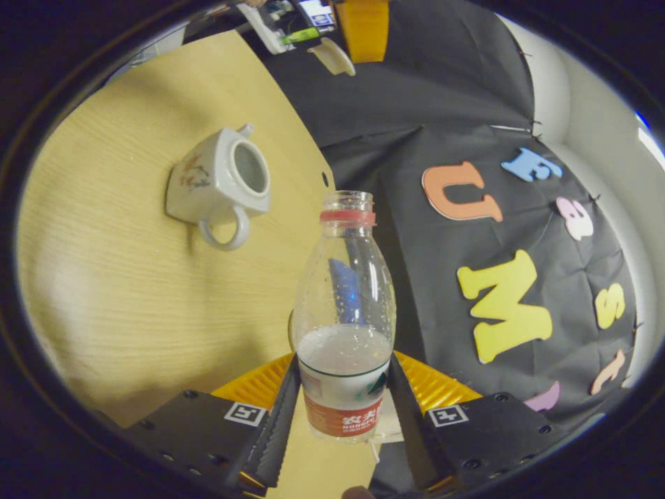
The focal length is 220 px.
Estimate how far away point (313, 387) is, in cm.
11.1
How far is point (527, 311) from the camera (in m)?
0.51
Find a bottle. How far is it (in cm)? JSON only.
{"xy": [344, 306], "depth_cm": 10.6}
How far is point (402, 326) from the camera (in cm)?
59.0
